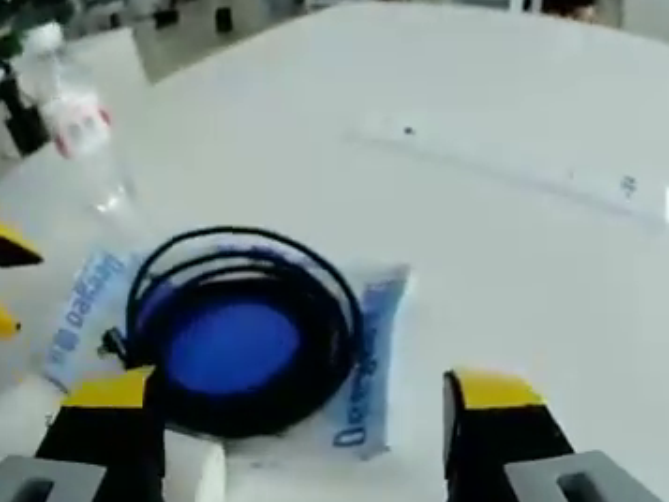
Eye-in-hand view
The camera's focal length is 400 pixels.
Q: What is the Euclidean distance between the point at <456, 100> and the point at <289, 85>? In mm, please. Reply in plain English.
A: Straight-line distance, the point at <456, 100> to the point at <289, 85>: 219 mm.
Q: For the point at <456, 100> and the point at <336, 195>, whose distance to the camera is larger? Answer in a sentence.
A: Given the point at <456, 100> and the point at <336, 195>, the farther one from the lens is the point at <456, 100>.
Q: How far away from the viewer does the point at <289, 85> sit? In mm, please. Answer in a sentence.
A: In camera coordinates, the point at <289, 85> has a depth of 477 mm.
